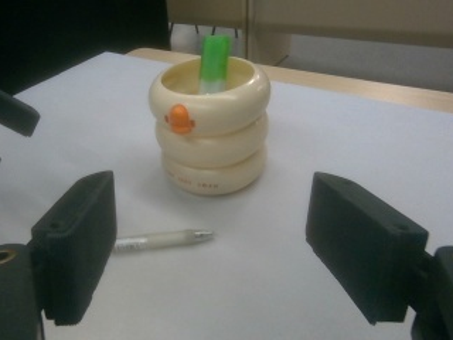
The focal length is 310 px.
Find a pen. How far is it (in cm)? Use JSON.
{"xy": [149, 241], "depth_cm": 24.3}
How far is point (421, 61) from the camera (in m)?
1.955
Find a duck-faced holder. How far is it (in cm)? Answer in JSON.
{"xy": [211, 125], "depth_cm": 22.9}
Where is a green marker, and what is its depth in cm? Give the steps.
Pixel: (215, 43)
Endpoints: (202, 63), (227, 67)
Size in the image = √((227 − 202)² + (67 − 63)²) = 25 px
Physical size ≈ 2.2 cm
Depth = focal length × physical size / size in the image = 310 × 2.2 / 25 = 27.3 cm
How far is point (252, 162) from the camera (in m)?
0.269
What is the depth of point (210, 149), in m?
0.245
